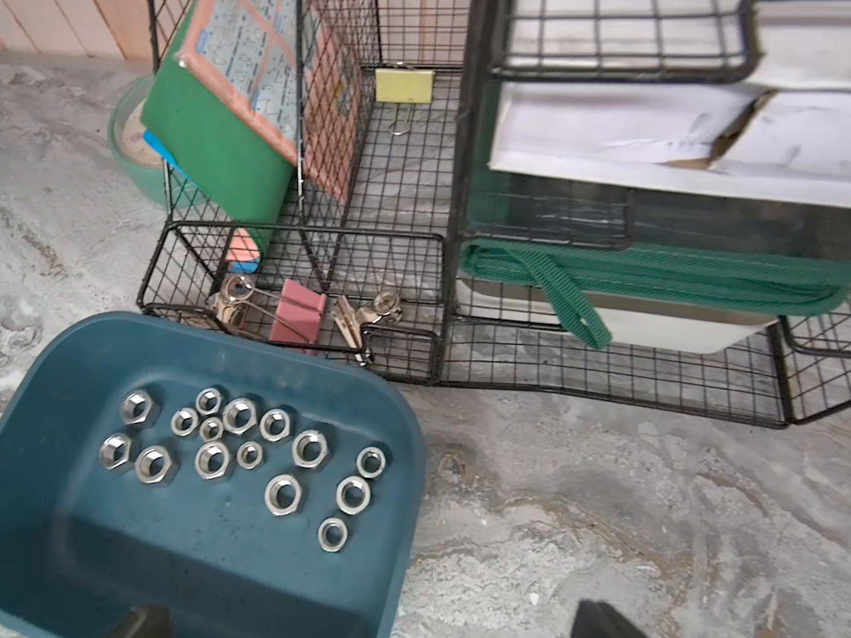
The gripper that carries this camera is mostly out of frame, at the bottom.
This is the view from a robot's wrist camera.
> How far apart are the jaw tips and the silver nut @ x=157, y=468?
A) 105 cm B) 13 cm C) 52 cm D) 26 cm
D
